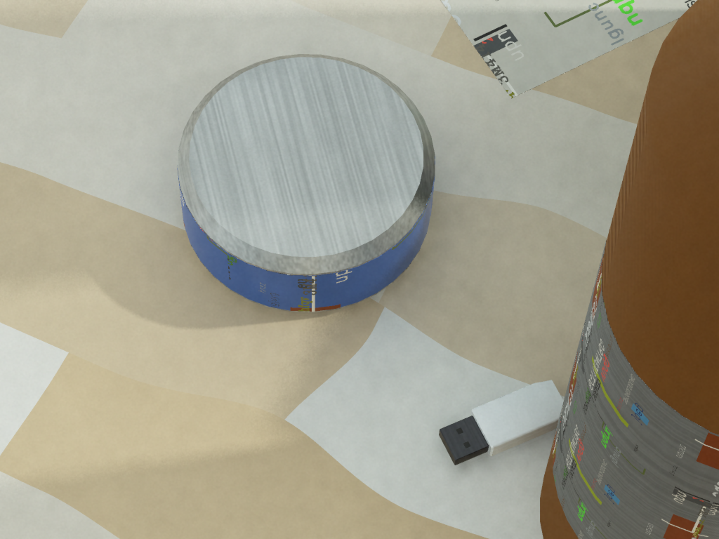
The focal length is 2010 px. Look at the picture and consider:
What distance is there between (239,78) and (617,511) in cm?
20.9

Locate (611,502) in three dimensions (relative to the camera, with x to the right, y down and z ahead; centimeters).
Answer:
(6.9, 6.4, 55.3)

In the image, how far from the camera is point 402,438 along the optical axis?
0.65m

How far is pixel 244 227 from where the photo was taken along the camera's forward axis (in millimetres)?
645

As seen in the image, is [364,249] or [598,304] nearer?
[598,304]

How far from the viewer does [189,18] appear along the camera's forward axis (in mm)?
726

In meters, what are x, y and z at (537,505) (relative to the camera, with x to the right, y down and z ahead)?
(0.057, 0.075, 0.640)

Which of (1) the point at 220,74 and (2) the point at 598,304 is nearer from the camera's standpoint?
(2) the point at 598,304

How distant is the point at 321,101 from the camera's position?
66.9cm

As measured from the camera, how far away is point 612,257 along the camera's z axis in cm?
48.4

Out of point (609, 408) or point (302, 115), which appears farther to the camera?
point (302, 115)

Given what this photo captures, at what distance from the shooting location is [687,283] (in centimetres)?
44.0

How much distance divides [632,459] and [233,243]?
0.17 metres

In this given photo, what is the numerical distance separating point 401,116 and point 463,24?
75 millimetres

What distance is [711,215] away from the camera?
418 mm

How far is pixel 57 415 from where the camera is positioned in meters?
0.65

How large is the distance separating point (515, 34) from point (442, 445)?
0.537 feet
